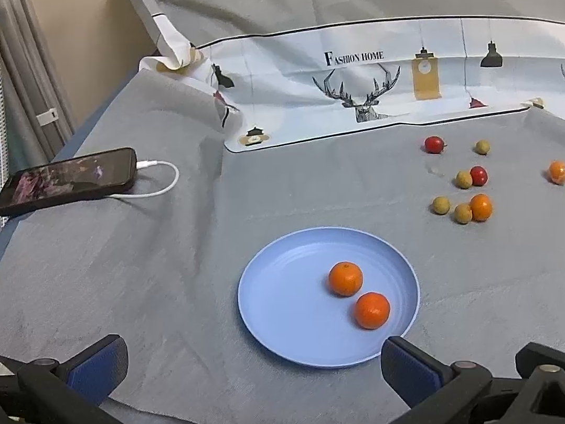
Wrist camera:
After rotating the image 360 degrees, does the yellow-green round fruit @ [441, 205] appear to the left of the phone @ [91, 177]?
no
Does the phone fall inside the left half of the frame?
yes
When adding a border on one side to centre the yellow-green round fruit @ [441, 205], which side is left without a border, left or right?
left
